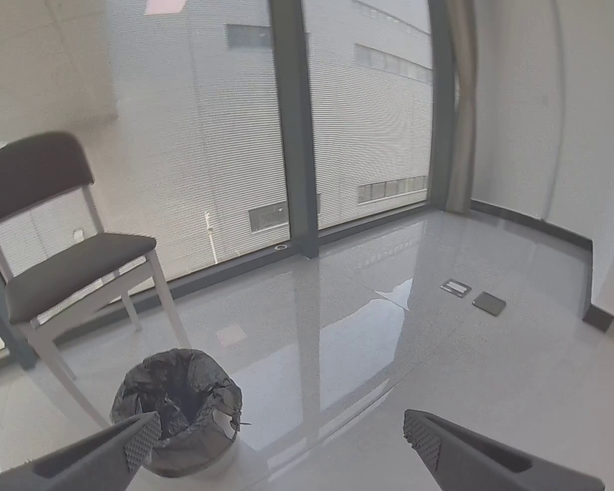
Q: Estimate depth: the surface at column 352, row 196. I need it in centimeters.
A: About 169.7 centimeters from the camera.
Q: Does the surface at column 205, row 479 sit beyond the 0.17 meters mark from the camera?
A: yes
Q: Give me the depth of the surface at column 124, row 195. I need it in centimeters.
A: 90.6 centimeters or so.
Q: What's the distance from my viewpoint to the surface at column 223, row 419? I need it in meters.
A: Approximately 0.357 meters.
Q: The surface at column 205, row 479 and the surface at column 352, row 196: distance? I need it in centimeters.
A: They're about 163.0 centimeters apart.
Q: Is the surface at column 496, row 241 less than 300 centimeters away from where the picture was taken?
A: yes
